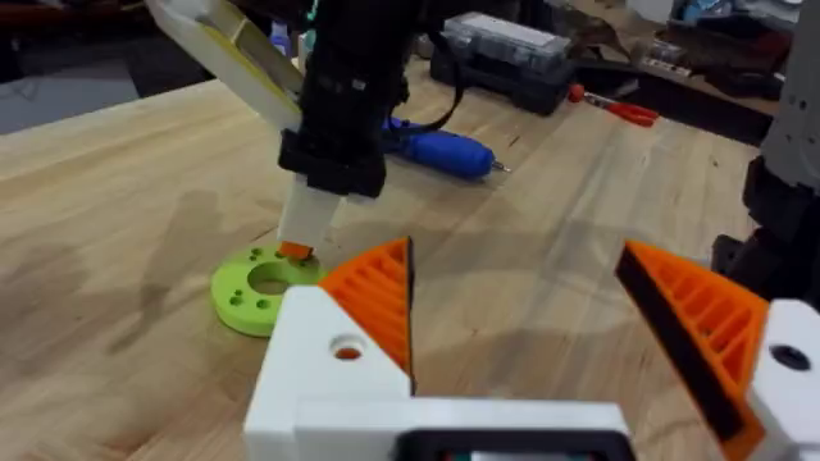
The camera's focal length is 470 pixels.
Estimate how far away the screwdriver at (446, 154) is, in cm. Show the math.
Physical size ~ 4.7 cm
Endpoints: (441, 171), (453, 133)
Size in the image = sqrt((453 - 441)**2 + (171 - 133)**2) = 40 px
Depth = focal length * physical size / size in the image = 470 * 4.7 / 40 = 55.2 cm
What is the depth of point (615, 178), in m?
0.637
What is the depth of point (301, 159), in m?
0.279
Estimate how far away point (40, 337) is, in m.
0.315
